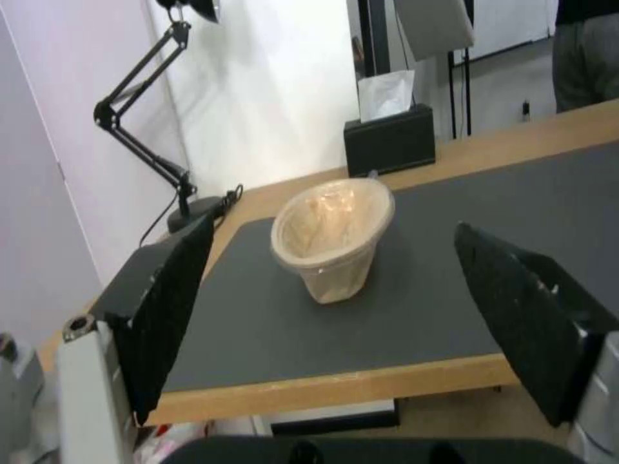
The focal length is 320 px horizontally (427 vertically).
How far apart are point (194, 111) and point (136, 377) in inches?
36.48

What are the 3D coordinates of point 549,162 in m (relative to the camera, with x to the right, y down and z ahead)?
(0.423, -0.095, 0.548)

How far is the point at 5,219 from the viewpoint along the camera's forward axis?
83.2cm

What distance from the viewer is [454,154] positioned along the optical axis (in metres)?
0.718

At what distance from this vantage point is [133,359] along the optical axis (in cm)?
7.9

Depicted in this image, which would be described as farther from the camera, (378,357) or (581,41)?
(581,41)

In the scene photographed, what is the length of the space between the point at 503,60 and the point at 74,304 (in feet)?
10.031

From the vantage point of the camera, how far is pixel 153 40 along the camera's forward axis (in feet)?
2.819

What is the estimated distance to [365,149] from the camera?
2.327ft

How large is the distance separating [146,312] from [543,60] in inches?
128.42

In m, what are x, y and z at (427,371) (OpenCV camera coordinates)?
(0.107, 0.093, 0.282)

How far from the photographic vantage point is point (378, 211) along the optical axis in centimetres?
39.0

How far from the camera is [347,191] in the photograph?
0.472 metres

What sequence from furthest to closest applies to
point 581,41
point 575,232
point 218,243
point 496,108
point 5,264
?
point 496,108, point 581,41, point 5,264, point 218,243, point 575,232

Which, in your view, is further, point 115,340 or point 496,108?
point 496,108

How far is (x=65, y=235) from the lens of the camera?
989mm

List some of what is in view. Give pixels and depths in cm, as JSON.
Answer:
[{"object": "bowl", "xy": [332, 234], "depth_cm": 45.9}]

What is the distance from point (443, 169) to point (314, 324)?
44.1 cm
